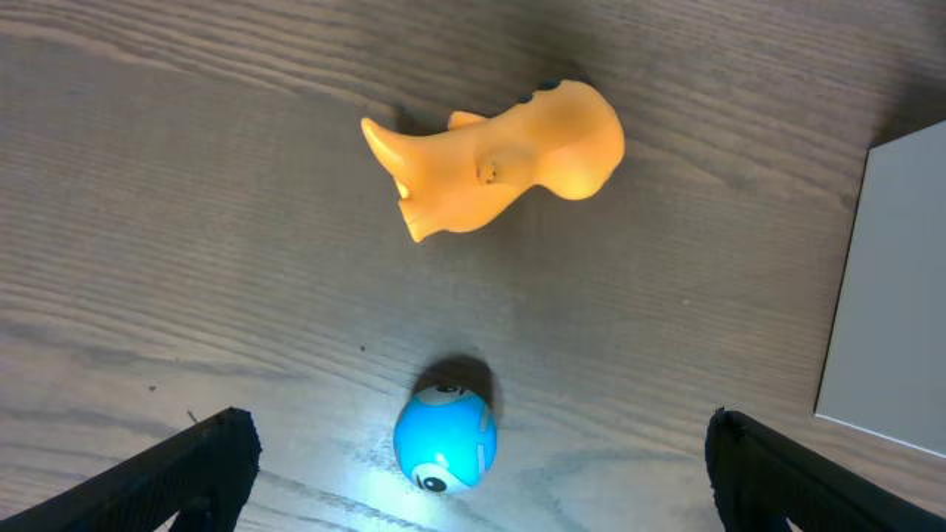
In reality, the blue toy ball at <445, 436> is 0.056 meters wide.
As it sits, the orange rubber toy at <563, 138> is 0.081 meters tall.
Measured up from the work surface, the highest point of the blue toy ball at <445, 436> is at 0.060 meters.
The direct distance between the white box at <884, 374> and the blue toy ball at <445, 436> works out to 0.250 meters.
